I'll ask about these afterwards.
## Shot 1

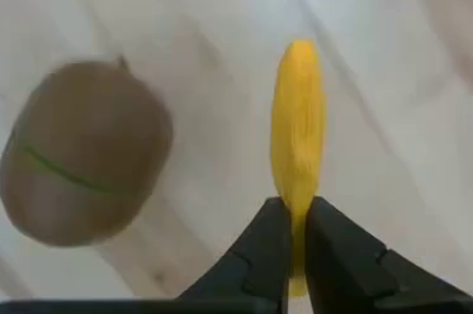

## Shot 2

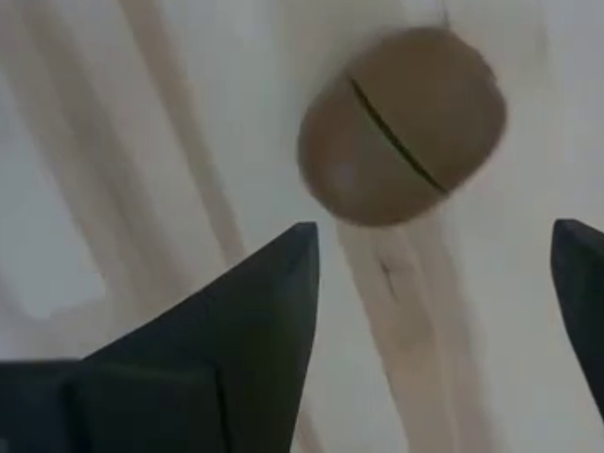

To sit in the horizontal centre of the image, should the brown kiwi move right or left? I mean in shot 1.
right
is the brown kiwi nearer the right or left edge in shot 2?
right
